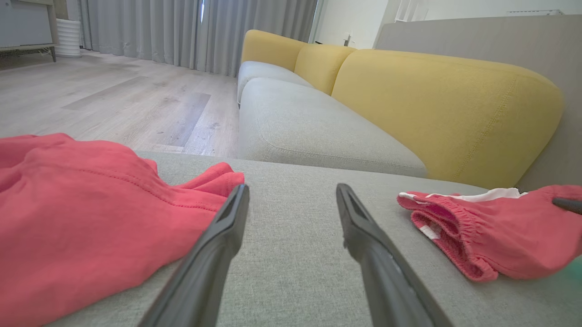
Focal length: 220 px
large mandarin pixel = can't see any large mandarin
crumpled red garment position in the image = (82, 218)
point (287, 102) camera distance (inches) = 33.5
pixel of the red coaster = no red coaster in view
